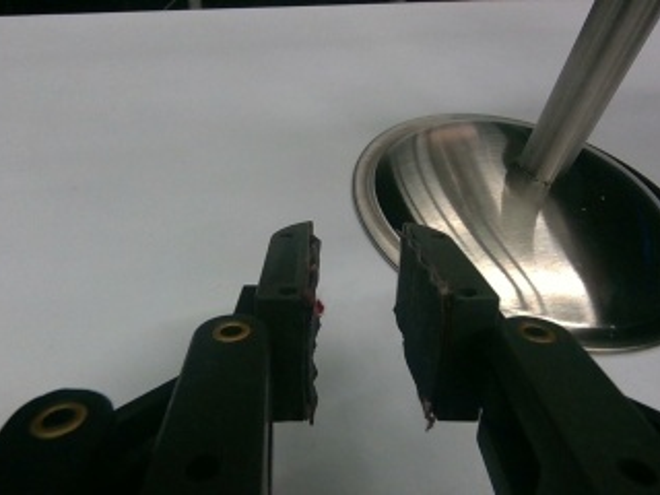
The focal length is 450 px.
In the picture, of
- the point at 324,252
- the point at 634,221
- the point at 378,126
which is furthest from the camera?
the point at 378,126

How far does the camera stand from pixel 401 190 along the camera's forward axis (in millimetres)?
189

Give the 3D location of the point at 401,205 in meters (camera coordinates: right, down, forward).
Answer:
(0.029, -0.017, 0.183)

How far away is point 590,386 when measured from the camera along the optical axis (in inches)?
2.39

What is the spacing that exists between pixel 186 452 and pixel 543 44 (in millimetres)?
384

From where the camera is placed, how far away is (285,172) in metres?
0.198

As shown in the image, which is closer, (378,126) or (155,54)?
(378,126)

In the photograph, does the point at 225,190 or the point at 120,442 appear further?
the point at 225,190

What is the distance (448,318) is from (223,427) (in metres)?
0.040

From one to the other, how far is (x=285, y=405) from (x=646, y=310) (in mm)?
143

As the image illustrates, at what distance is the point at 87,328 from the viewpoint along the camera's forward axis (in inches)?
5.24

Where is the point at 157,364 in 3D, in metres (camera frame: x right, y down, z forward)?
(-0.050, 0.034, 0.128)

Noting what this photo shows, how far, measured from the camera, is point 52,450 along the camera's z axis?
2.02 inches

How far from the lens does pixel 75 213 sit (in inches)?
6.55

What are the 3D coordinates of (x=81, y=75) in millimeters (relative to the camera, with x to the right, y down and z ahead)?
(-137, -95, 240)

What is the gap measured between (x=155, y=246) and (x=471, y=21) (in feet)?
1.063

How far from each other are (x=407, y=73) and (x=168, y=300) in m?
0.212

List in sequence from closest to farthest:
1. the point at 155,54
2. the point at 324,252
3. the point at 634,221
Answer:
the point at 324,252 < the point at 634,221 < the point at 155,54

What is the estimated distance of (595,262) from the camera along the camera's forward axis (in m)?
0.170

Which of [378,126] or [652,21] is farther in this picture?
[378,126]

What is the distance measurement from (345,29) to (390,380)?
10.72 inches

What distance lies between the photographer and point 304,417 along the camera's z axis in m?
0.080

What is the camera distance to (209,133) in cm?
21.3
